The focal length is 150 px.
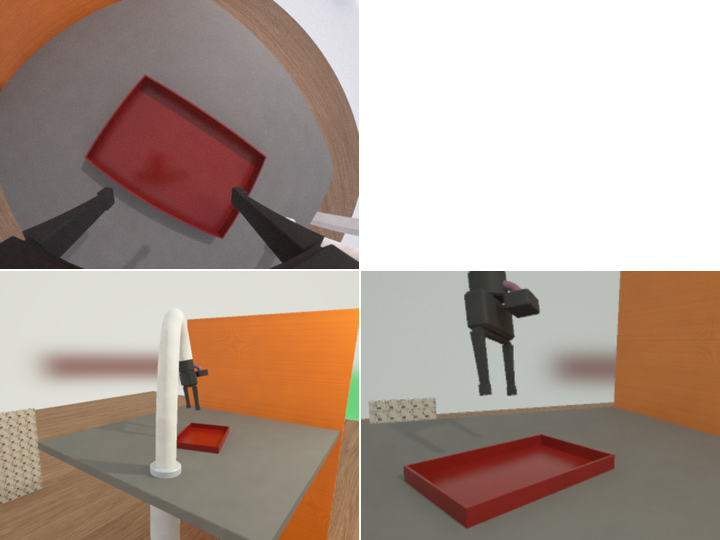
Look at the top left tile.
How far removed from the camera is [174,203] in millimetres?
224

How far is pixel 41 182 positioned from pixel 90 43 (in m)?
0.34

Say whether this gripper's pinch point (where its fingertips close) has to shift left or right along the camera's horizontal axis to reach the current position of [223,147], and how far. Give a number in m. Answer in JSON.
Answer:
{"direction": "right", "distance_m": 0.086}

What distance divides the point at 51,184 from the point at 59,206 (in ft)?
0.15

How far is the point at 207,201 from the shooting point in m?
0.23

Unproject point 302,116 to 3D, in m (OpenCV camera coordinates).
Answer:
(0.355, -0.052, 0.313)

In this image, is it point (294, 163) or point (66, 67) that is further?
point (294, 163)

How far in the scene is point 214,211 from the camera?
231 millimetres

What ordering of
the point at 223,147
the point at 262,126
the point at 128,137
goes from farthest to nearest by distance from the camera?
the point at 262,126 → the point at 223,147 → the point at 128,137

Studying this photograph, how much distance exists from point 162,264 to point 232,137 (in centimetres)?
28.2

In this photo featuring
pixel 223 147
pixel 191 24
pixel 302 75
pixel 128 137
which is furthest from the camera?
pixel 302 75

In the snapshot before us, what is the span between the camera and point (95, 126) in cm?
23.0

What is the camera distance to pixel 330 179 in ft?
0.99

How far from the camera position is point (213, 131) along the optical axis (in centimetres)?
25.7

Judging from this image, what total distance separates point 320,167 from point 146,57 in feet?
1.91

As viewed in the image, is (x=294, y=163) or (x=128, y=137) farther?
(x=294, y=163)

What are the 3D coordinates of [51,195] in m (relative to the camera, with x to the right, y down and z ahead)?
(-0.252, 0.121, 0.190)

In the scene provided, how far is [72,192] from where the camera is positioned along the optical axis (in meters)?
0.20

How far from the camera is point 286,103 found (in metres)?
0.31

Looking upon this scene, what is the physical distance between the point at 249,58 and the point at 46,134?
0.50 m

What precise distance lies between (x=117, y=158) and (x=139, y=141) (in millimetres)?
47

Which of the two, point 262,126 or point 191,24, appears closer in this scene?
point 262,126

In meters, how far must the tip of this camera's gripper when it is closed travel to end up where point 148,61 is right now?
0.26

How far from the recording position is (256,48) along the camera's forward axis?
32.9 centimetres

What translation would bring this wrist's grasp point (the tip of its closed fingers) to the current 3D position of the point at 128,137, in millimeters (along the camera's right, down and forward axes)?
(-78, -51, 115)

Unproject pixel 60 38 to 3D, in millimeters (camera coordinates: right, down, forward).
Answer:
(-338, -274, 249)
